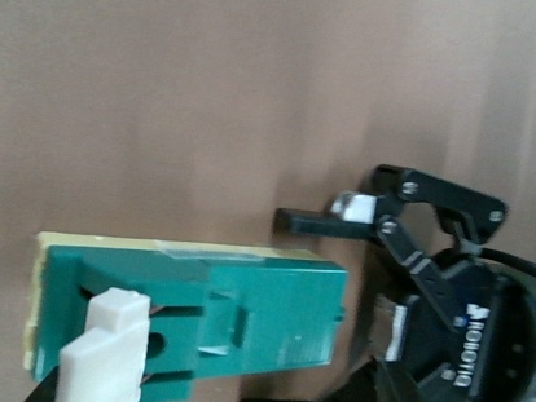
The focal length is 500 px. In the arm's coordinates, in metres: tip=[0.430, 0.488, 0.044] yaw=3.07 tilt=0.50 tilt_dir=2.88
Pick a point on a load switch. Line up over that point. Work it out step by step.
Load switch: at (216, 316)
Going straight down, the gripper lands at: (210, 347)
Error right in the image ≈ 0.003 m
Error up in the image ≈ 0.012 m
Image right, in the arm's axes = (cos(yaw), sin(yaw)) = (cos(3.07), sin(3.07)) = (-0.997, 0.072)
Image up, in the arm's axes = (-sin(yaw), cos(yaw)) = (-0.072, -0.997)
Move = error right * image right + error up * image up = 0.003 * (-0.997, 0.072) + 0.012 * (-0.072, -0.997) = (-0.004, -0.012) m
New position = tip + move = (0.430, 0.488) + (-0.004, -0.012) = (0.426, 0.476) m
Distance to move = sqrt((-0.004)^2 + (-0.012)^2) = 0.013 m
Lined up already (within 0.02 m)? 0.013 < 0.02, so yes
